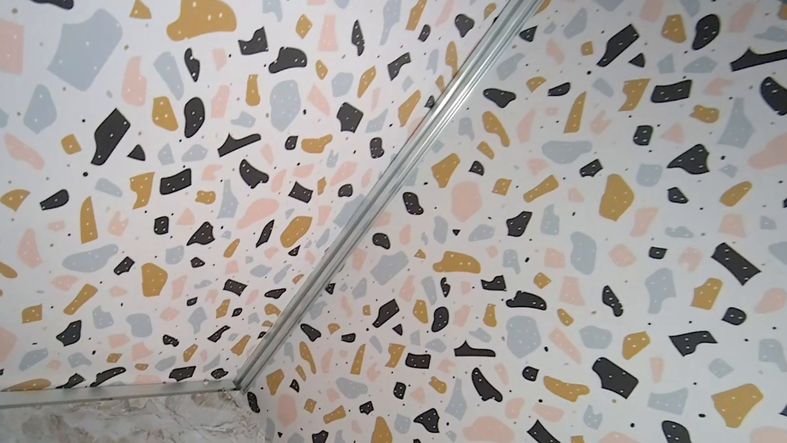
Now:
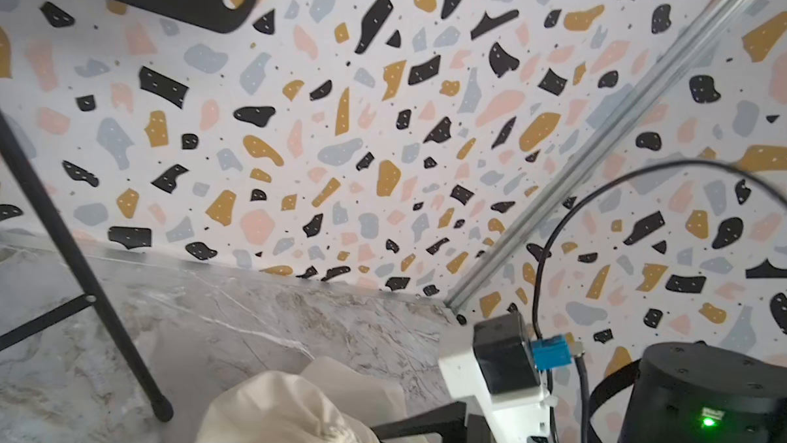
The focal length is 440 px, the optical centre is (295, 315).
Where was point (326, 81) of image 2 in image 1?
[60, 190]
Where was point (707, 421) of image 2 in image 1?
moved
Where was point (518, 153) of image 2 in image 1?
[281, 249]
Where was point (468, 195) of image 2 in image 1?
[241, 287]
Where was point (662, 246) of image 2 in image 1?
[399, 329]
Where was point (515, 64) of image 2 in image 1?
[265, 177]
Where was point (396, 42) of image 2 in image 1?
[139, 156]
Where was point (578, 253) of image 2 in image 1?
[341, 334]
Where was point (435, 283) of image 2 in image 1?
[222, 366]
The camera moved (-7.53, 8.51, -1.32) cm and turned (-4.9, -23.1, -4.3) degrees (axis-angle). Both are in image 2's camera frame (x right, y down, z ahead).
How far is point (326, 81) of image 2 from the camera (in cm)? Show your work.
Same point in image 1: (60, 190)
Lens distortion: small, but non-square pixels can throw off triangulation
Depth ≈ 52.9 cm
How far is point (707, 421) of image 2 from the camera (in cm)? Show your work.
Same point in image 1: it moved, so can't triangulate
Depth ≈ 19.4 cm
